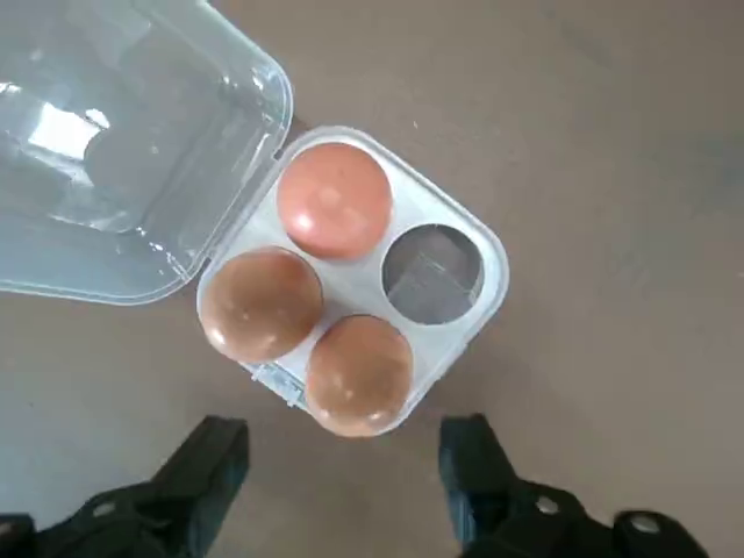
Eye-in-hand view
will need to grip the egg at (x=334, y=197), how wide is it
(in cm) Tell me briefly. I'd put it at 4.2 cm.
how far away is the egg at (x=334, y=197) from the camera in this shot
(in cm) Tell me briefly. It's roughly 14.9 cm from the lens.
